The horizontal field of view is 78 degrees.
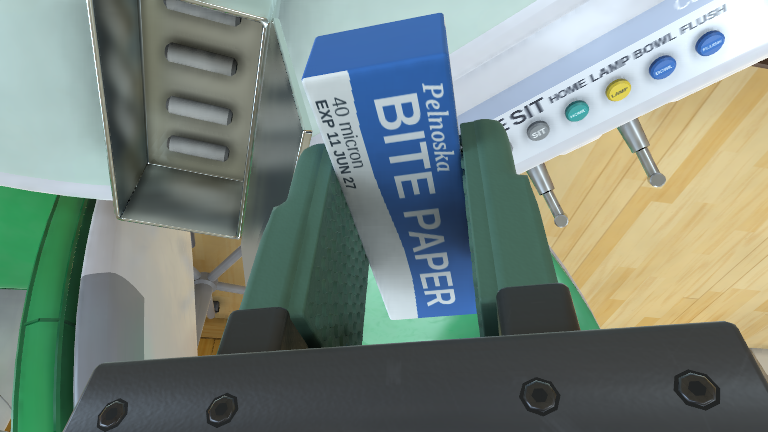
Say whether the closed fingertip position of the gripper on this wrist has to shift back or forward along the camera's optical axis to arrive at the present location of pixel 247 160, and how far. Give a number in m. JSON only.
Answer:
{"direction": "forward", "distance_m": 0.130}

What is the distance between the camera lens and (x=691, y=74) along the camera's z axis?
300mm

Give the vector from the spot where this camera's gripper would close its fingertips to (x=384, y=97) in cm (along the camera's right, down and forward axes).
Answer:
(-0.7, -1.6, -3.4)

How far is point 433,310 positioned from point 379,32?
87 mm

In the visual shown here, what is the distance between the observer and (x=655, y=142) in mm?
1363

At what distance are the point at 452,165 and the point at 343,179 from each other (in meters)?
0.026

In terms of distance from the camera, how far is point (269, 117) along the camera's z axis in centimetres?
21.0

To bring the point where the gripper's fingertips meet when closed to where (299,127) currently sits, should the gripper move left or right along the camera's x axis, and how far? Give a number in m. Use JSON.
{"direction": "left", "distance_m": 0.036}

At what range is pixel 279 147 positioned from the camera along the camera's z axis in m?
0.191

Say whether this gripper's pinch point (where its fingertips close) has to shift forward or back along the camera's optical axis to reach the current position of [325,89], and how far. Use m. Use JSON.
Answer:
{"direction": "back", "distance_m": 0.034}

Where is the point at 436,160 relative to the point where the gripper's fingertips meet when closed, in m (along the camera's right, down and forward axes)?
(0.005, -0.005, -0.023)

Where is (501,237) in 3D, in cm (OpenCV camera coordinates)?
(2.1, 0.4, 8.6)

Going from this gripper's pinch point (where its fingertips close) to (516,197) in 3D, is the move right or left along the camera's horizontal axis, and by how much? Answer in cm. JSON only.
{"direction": "right", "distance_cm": 1.9}

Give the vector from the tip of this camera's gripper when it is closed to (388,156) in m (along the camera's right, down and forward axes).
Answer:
(-0.006, -0.006, -0.023)

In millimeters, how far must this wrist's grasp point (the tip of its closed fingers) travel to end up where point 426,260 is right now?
21

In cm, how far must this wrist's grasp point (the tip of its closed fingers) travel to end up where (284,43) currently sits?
9.9

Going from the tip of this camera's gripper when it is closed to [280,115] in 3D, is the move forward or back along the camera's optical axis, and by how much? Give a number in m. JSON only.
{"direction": "forward", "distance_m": 0.058}

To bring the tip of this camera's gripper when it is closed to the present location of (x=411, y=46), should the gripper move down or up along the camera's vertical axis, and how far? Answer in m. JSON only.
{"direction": "up", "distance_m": 0.026}

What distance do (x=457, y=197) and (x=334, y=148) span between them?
0.106ft

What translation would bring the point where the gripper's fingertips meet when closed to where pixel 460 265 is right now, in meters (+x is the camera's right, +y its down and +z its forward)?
(0.014, 0.022, 0.004)
